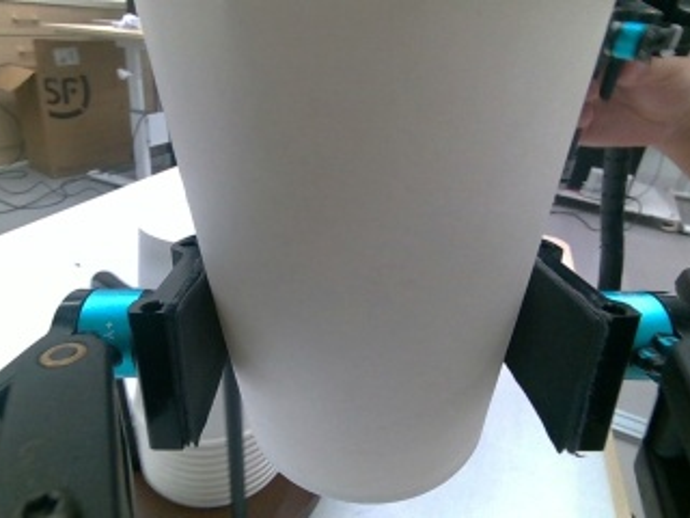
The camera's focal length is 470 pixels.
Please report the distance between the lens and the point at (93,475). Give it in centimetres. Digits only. 4.6
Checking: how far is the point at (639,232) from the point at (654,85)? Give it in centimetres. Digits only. 261.3
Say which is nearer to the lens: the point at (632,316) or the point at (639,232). point at (632,316)
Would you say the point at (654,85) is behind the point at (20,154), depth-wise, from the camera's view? Nope.
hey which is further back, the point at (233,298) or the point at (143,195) point at (143,195)
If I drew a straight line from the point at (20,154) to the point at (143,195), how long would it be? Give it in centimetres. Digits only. 246.1
